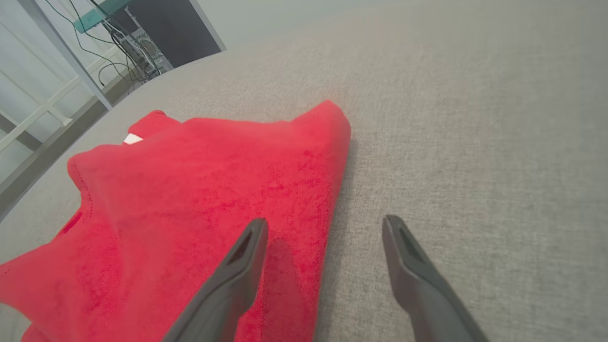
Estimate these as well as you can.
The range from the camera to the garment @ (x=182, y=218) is 15.8 centimetres.
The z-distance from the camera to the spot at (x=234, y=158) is 16.7 centimetres.
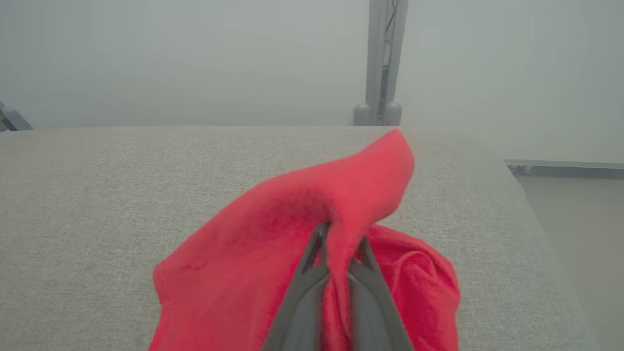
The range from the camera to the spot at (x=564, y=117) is 65.7 centimetres.
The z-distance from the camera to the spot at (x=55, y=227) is 32.1 centimetres.
